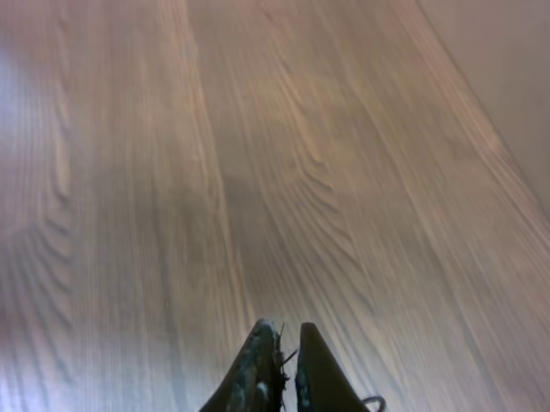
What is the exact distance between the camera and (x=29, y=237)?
1.265 ft

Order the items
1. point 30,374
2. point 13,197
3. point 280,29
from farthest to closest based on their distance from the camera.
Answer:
point 280,29 → point 13,197 → point 30,374

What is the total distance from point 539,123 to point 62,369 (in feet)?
1.88

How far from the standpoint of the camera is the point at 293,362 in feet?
1.15

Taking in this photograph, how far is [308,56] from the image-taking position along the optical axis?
0.53 m

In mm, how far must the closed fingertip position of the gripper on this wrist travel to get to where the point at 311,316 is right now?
286

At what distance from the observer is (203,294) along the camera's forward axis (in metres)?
0.37

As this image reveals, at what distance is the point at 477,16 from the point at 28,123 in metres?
0.59

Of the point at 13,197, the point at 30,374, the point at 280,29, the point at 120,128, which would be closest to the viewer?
the point at 30,374

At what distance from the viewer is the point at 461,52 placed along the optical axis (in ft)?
1.76

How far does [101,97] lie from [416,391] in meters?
0.48

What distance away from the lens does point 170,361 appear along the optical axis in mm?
343

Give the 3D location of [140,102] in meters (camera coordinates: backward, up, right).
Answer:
(-0.472, 0.130, -0.167)

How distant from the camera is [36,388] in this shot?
1.072 feet

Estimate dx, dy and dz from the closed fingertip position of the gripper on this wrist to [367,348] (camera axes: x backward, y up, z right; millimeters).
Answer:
(-263, -105, 85)

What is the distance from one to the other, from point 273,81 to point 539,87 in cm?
32.9

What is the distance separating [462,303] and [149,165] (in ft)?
1.24

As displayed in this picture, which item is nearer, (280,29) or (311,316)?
(311,316)

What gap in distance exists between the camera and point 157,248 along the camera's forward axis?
1.277 feet

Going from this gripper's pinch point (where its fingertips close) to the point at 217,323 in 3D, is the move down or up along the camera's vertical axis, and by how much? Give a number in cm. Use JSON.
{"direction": "down", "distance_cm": 7.8}

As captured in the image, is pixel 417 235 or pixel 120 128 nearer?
pixel 417 235

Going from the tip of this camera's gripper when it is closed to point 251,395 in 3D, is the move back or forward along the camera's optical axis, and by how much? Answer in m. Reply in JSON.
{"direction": "back", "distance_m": 0.035}

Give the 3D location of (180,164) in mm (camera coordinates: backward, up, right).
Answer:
(-436, 48, -109)

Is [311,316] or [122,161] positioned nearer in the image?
[311,316]

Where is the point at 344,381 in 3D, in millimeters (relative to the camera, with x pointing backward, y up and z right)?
(-63, -30, 12)

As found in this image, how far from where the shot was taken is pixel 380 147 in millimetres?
469

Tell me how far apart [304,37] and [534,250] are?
422 mm
